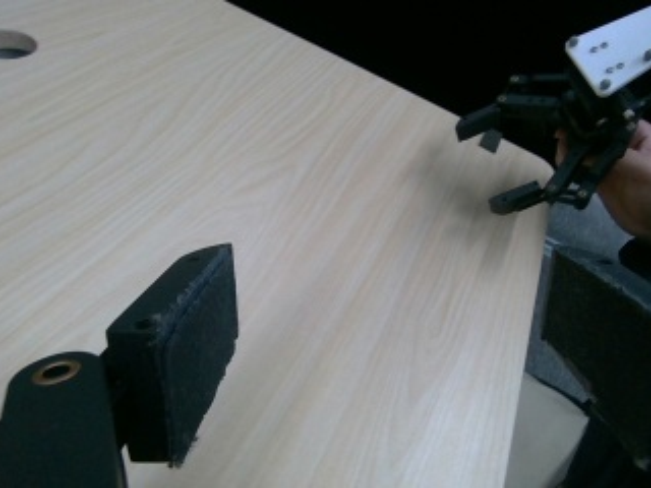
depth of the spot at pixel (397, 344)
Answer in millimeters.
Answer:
304
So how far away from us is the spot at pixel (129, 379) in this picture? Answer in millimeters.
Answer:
68
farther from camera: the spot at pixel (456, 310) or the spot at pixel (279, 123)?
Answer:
spot at pixel (279, 123)
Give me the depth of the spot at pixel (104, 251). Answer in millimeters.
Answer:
300
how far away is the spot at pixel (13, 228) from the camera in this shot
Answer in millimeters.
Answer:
297
